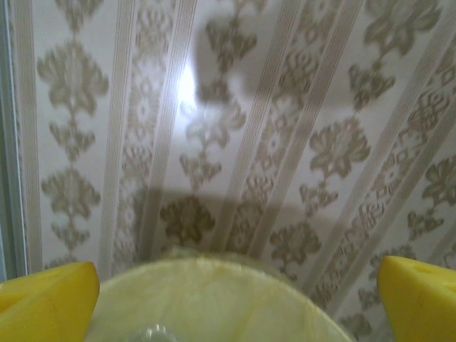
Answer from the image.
If the gripper were to line up with the damask wallpaper, would it shift left or right?
Answer: Right
Along the line the hand is pointing, how far ahead of the fingertips does the damask wallpaper lie?
Answer: About 213 mm
